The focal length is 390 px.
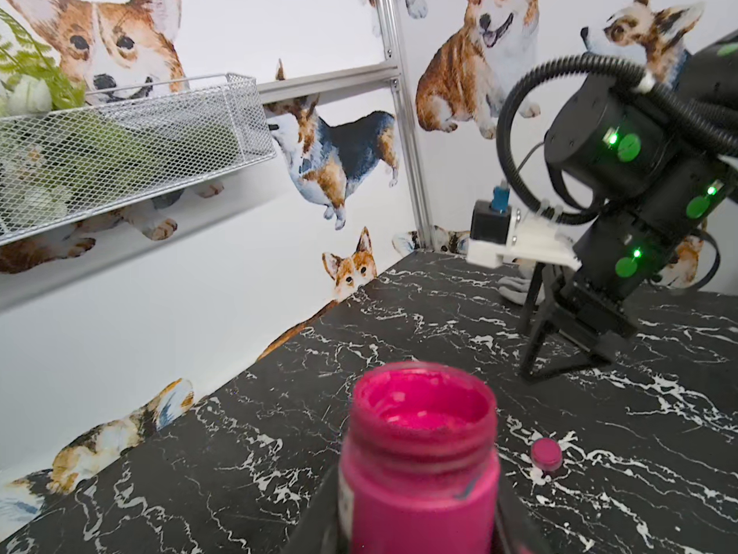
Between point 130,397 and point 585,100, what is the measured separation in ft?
2.37

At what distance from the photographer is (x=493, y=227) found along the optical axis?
0.30 m

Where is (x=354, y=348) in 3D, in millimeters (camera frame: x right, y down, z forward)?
(-21, 117, 705)

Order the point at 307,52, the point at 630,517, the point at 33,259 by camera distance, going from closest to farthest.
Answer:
the point at 630,517 < the point at 33,259 < the point at 307,52

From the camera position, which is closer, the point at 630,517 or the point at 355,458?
the point at 355,458

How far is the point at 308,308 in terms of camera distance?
0.87 meters

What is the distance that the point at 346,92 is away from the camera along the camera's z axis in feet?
2.83

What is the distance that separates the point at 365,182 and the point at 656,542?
790 millimetres

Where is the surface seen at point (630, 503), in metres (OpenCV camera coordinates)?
(0.259, 0.209, 0.361)

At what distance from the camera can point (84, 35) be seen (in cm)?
57.2

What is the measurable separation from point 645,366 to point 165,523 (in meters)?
0.63

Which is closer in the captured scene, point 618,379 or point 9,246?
point 618,379

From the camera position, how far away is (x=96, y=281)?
62.0 cm

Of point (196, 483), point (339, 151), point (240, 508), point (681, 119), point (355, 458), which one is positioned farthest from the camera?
point (339, 151)

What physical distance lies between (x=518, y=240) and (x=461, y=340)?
0.38 meters

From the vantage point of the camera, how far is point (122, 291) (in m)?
0.64

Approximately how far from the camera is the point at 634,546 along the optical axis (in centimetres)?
33.0

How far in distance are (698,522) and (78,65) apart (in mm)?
879

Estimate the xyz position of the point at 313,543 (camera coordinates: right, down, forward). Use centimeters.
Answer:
(-0.9, 4.5, 7.5)

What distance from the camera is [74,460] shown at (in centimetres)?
62.8

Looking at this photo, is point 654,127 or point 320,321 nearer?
point 654,127

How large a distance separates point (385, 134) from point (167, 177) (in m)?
0.54

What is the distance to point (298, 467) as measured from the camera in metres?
0.51
